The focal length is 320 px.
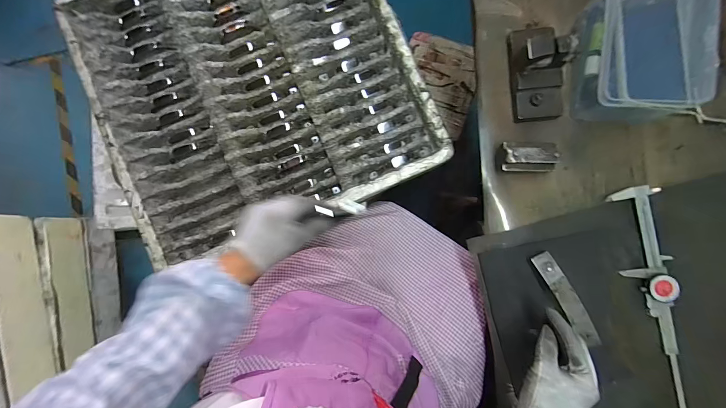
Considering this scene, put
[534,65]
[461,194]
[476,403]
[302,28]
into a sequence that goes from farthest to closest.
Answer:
1. [461,194]
2. [302,28]
3. [476,403]
4. [534,65]

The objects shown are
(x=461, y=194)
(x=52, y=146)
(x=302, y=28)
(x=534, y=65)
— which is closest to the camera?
(x=534, y=65)

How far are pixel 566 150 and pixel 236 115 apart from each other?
0.54 meters

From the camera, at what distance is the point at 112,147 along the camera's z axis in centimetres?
55.8

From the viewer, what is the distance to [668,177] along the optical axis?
0.45 metres

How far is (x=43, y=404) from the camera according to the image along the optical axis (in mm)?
292

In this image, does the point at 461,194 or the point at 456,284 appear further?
the point at 461,194

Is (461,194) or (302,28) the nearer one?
(302,28)

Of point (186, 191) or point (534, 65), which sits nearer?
point (534, 65)

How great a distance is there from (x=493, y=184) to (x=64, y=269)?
85.8 centimetres

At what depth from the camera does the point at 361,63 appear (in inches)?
23.02

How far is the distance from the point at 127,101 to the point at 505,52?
645 mm

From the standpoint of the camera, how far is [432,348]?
50.2 centimetres

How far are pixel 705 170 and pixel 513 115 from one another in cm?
29.4

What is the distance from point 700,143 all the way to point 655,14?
192 mm

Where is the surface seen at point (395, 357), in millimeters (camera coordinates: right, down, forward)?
(46, 214, 443)

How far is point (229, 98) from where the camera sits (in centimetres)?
56.8

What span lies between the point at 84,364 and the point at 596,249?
632 millimetres

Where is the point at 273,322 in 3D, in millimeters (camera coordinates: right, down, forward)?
(-131, 175, 470)

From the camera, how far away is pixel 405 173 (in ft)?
1.77

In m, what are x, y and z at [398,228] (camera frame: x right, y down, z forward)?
(0.067, 0.045, 0.596)

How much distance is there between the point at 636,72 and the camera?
452 mm

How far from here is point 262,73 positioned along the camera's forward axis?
58.8cm
